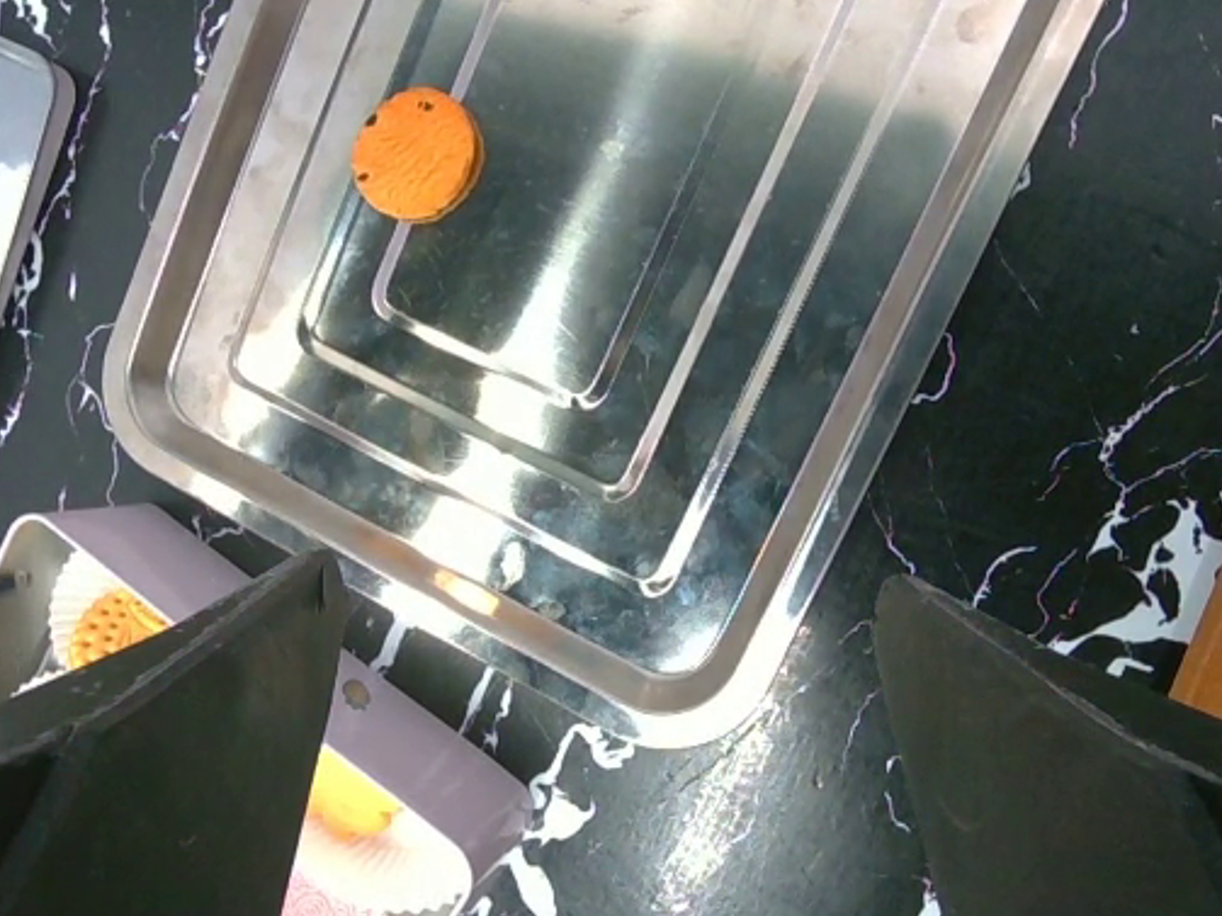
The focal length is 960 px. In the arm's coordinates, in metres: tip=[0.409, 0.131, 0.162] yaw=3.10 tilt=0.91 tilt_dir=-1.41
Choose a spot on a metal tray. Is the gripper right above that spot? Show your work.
Metal tray: at (581, 414)
Going straight down, the gripper lands at: (730, 538)
Offset right in the image ≈ -0.047 m
Offset up in the image ≈ 0.039 m
Image right, in the arm's axes = (cos(yaw), sin(yaw)) = (cos(3.10), sin(3.10)) = (-0.999, 0.042)
Image up, in the arm's axes = (-sin(yaw), cos(yaw)) = (-0.042, -0.999)
Move = offset right · image right + offset up · image up = -0.047 · (-0.999, 0.042) + 0.039 · (-0.042, -0.999) = (0.045, -0.041) m
Target = tip + move = (0.409, 0.131) + (0.045, -0.041) = (0.454, 0.090) m
Distance to move = √(0.045² + (-0.041)²) = 0.061 m
Lined up (within 0.02 m)? 0.061 ≥ 0.02, so no
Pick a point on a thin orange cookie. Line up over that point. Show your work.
Thin orange cookie: at (419, 156)
Going straight down, the gripper lands at: (730, 538)
Offset right in the image ≈ -0.097 m
Offset up in the image ≈ 0.124 m
Image right, in the arm's axes = (cos(yaw), sin(yaw)) = (cos(3.10), sin(3.10)) = (-0.999, 0.042)
Image up, in the arm's axes = (-sin(yaw), cos(yaw)) = (-0.042, -0.999)
Move = offset right · image right + offset up · image up = -0.097 · (-0.999, 0.042) + 0.124 · (-0.042, -0.999) = (0.092, -0.128) m
Target = tip + move = (0.409, 0.131) + (0.092, -0.128) = (0.501, 0.003) m
Distance to move = √(0.092² + (-0.128)²) = 0.158 m
Lined up before moving (within 0.02 m)? 0.158 ≥ 0.02, so no
